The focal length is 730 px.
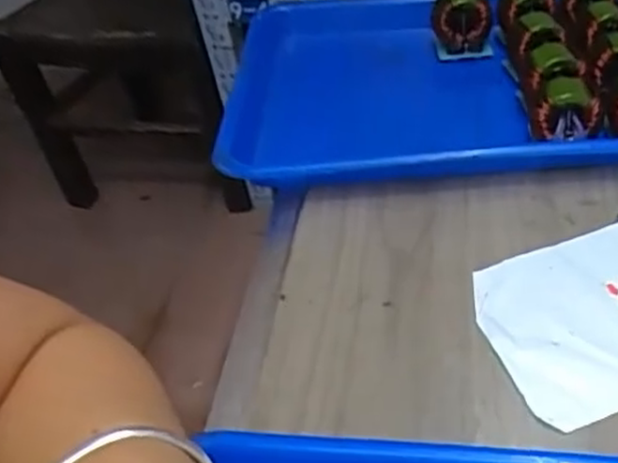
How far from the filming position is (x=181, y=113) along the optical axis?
1.651 meters

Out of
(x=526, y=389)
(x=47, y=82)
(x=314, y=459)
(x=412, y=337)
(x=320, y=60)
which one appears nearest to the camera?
(x=314, y=459)

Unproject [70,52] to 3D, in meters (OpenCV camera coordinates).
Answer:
(-0.456, -0.354, 1.611)

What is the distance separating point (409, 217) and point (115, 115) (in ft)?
4.448

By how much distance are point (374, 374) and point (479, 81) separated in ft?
1.014

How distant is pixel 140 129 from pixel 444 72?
118.7 cm

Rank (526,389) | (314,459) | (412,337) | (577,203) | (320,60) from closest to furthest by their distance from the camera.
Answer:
1. (314,459)
2. (526,389)
3. (412,337)
4. (577,203)
5. (320,60)

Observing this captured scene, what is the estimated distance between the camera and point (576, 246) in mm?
424

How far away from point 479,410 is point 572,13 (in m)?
0.383

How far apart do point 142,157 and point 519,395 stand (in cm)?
153.3

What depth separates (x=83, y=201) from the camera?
6.029 feet

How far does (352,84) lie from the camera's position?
2.048 feet

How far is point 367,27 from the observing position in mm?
638

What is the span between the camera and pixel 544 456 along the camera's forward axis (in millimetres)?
289

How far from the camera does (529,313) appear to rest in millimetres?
386

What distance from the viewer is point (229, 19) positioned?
56.51 inches

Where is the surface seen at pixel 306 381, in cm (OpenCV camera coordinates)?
(0.0, 7.7, 38.2)

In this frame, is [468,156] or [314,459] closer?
[314,459]

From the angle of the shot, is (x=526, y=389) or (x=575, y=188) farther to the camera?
(x=575, y=188)

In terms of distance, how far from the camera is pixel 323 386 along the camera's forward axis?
37.8 centimetres

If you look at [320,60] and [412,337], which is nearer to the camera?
[412,337]

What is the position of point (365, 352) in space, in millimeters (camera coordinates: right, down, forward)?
(31, 65, 392)
